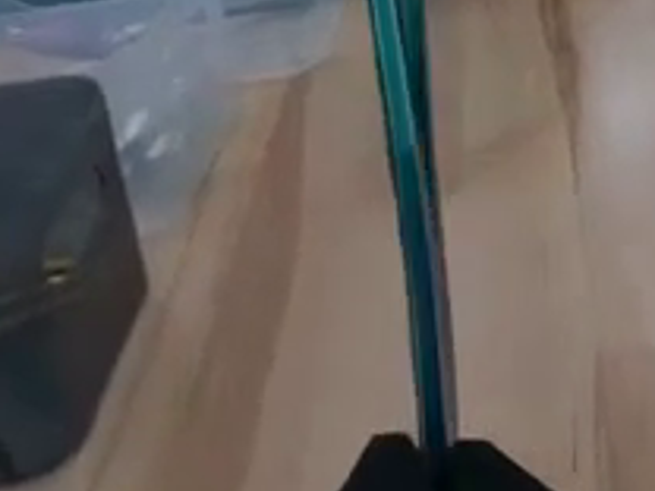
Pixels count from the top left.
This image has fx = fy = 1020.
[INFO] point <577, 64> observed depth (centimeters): 50.2
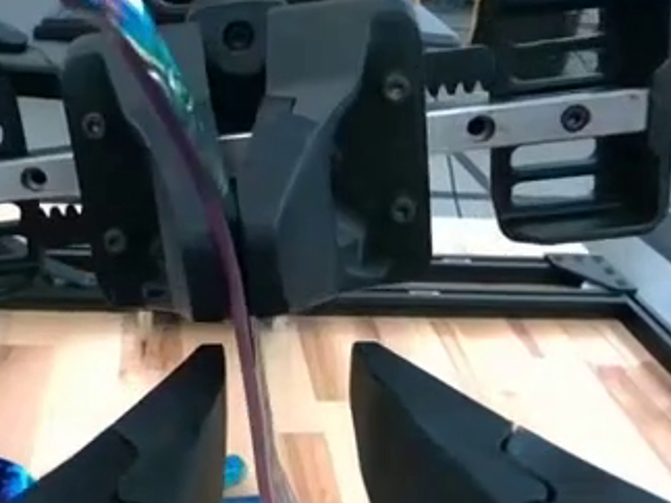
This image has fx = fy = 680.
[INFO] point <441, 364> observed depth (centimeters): 53.5
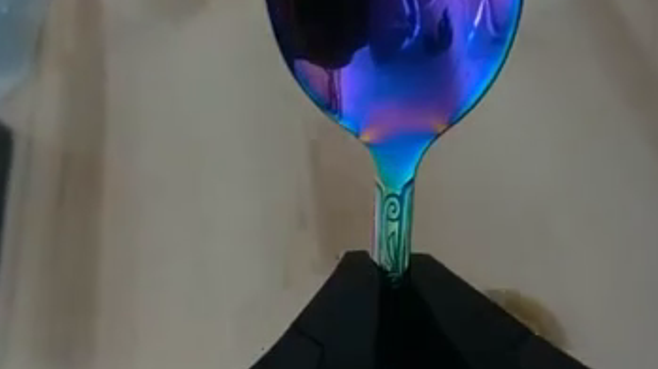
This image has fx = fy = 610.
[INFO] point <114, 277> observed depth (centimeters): 27.7
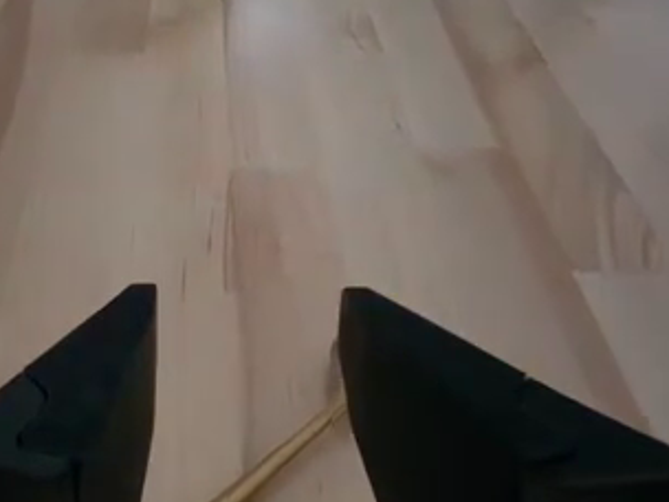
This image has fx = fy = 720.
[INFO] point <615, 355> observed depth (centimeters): 29.2
